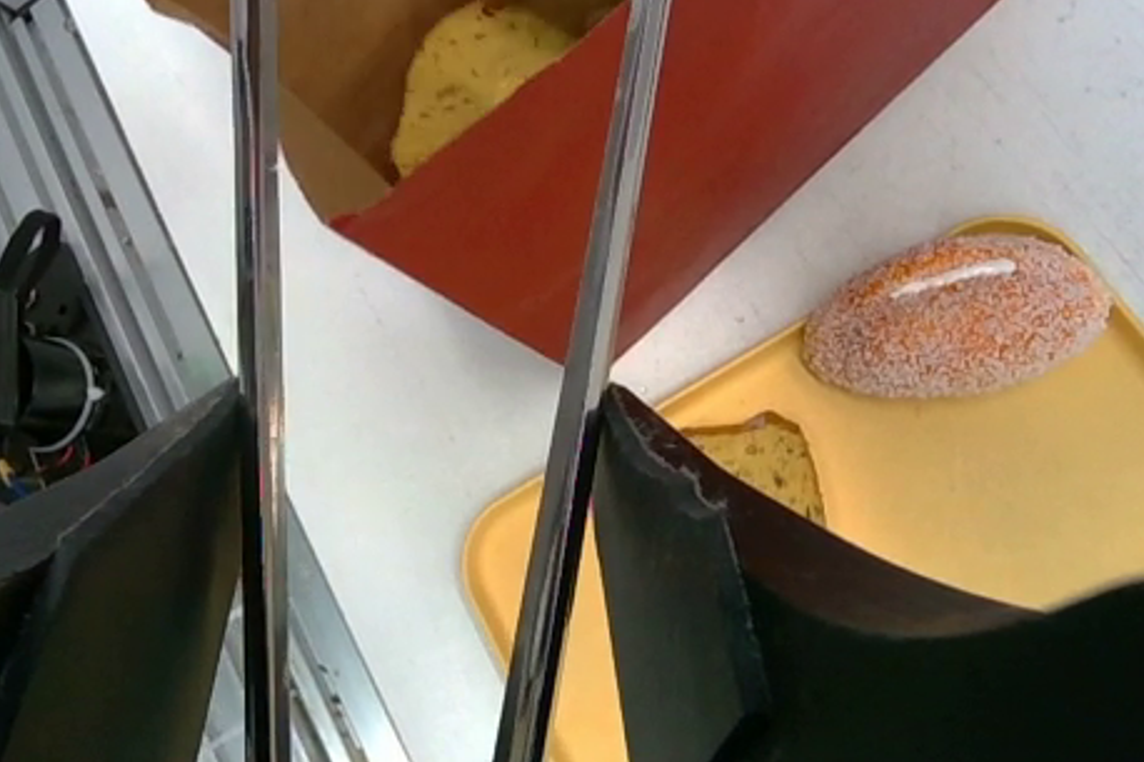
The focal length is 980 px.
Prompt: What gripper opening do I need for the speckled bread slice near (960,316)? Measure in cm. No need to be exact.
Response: Close to 6cm.

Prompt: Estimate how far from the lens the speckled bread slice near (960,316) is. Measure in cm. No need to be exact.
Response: I'd say 38cm.

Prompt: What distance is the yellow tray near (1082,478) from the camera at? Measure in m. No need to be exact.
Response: Close to 0.40m.

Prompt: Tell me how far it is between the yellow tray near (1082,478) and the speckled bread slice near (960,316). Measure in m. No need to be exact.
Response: Estimated: 0.09m.

